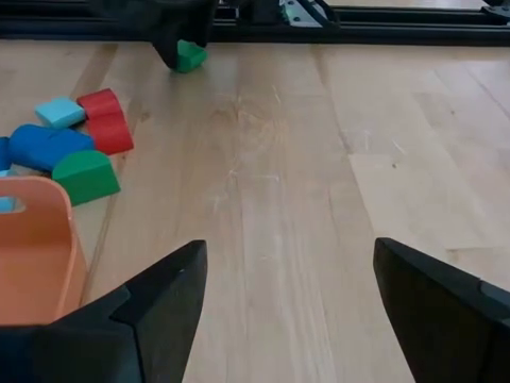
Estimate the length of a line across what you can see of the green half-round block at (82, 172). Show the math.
Real size: about 3.4 cm
Endpoints: (76, 152), (91, 199)
Size in pixels = sqrt((91 - 76)^2 + (199 - 152)^2) = 49 px
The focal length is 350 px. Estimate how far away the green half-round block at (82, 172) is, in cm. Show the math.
Depth = focal length * real size / size in pixels = 350 * 3.4 / 49 = 24.3 cm
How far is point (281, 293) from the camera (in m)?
0.21
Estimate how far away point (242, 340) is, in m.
0.19
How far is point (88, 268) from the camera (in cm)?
21.6
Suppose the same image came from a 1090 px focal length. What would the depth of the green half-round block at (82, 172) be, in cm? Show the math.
Depth = focal length * real size / size in pixels = 1090 * 3.4 / 49 = 75.6 cm
